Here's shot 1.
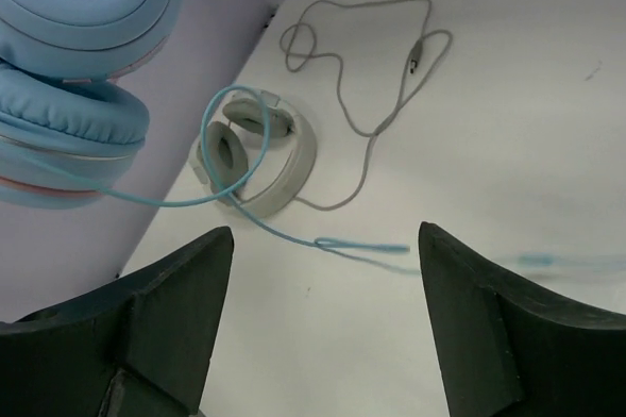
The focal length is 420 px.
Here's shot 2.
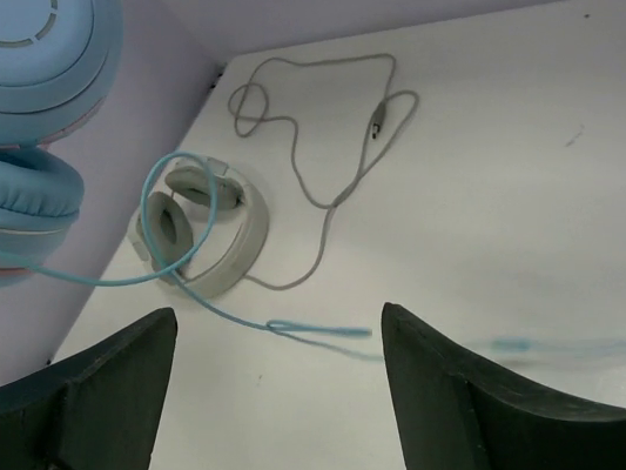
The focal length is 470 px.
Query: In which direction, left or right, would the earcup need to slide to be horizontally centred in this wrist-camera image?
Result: Right.
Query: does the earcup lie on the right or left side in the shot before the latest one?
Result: Left.
